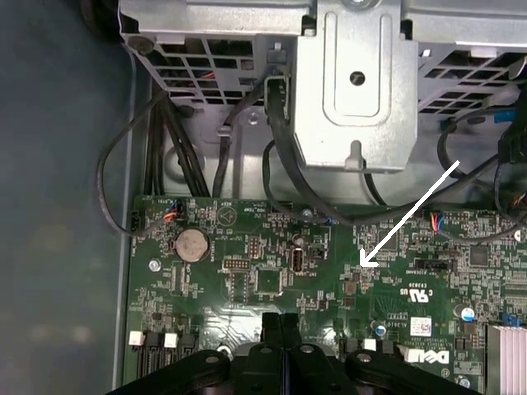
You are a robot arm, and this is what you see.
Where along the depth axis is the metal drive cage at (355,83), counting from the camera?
129 millimeters, roughly.

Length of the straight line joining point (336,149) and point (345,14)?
Roughly 55 millimeters in a straight line.

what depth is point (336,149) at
Approximately 127 millimeters.

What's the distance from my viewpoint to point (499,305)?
I'd say 202 millimeters.

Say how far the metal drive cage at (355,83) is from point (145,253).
Roughly 157 millimeters.

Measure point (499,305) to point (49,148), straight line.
That's roughly 259 millimeters.

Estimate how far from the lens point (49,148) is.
That's 126 millimeters.

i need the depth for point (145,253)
Around 206 millimeters.

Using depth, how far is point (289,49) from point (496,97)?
127 millimeters

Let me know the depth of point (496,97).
The camera is 182 millimeters from point (496,97).

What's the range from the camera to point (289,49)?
It's about 141 millimeters away.

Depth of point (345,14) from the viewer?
Approximately 129 millimeters.

